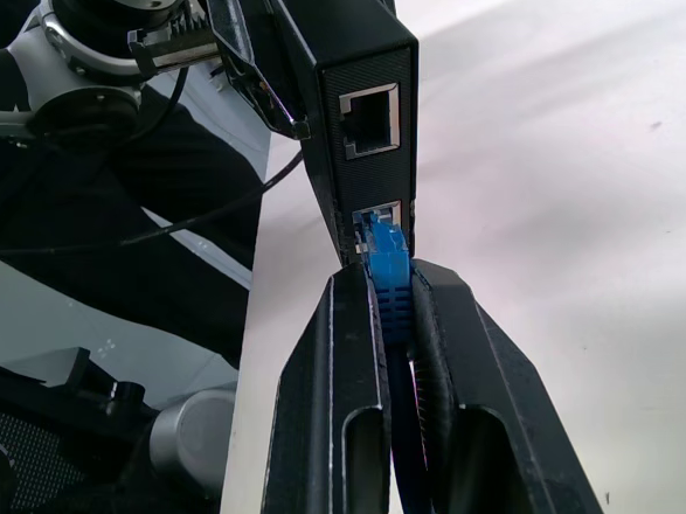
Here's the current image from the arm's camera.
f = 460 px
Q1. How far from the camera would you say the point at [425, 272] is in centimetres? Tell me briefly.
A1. Around 8.8 cm.

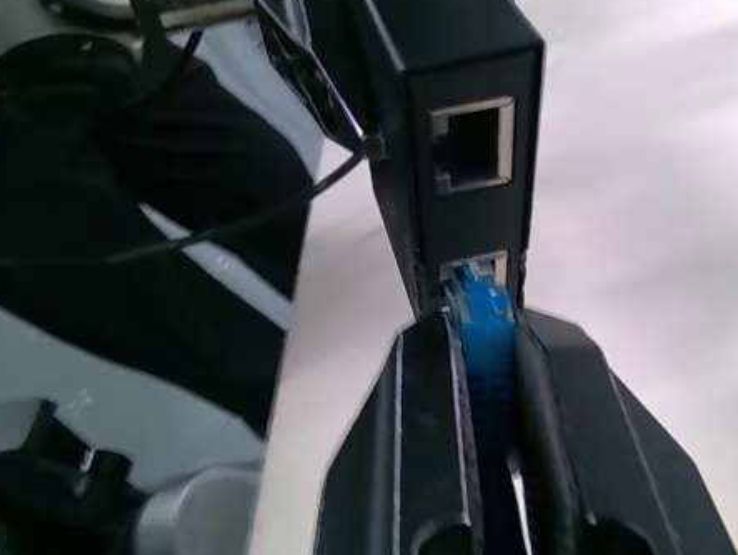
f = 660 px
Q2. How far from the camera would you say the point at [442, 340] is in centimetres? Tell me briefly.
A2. Around 8.0 cm.

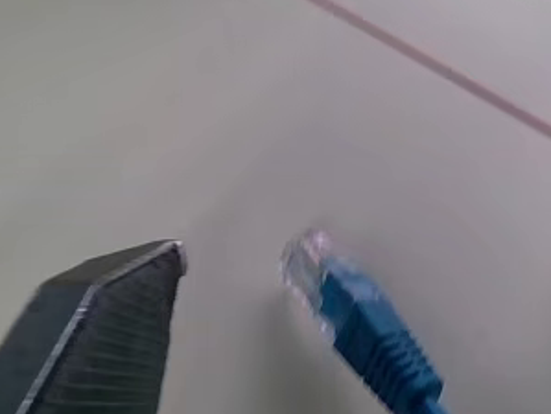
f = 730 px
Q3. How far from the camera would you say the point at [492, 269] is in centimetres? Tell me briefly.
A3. Around 14.4 cm.

